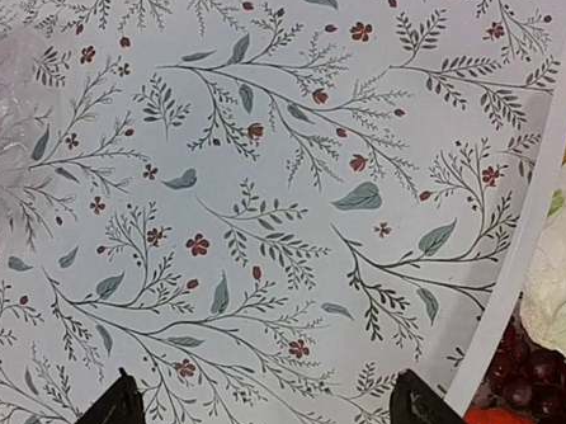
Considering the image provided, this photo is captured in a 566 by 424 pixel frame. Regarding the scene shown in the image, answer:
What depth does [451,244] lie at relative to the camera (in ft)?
0.937

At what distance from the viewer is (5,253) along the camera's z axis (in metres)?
0.342

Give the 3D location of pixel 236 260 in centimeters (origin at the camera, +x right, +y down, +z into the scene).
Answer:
(-3.3, 3.5, 30.8)

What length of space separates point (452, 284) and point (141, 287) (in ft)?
0.750

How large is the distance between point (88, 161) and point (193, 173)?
3.79 inches

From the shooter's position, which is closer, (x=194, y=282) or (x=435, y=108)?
(x=435, y=108)

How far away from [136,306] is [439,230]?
0.232 meters

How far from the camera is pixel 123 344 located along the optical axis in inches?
12.55

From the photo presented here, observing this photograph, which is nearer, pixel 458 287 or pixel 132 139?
pixel 458 287

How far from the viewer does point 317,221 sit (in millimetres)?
301

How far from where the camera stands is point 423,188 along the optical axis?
0.290 metres

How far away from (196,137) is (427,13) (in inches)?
7.96

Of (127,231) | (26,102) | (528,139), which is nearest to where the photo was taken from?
(528,139)

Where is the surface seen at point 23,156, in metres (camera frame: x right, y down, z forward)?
(-0.236, -0.047, 0.343)

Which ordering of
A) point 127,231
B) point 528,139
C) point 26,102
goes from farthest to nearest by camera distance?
point 26,102
point 127,231
point 528,139

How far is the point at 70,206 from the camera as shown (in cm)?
33.2

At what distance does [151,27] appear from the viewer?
1.080ft

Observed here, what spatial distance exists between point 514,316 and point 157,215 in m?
0.269

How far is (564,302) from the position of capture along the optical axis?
20.2cm

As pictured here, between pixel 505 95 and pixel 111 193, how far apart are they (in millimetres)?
313

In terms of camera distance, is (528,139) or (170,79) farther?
(170,79)

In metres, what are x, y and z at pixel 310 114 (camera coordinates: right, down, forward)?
(0.020, -0.069, 0.305)

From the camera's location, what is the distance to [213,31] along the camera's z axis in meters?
0.320
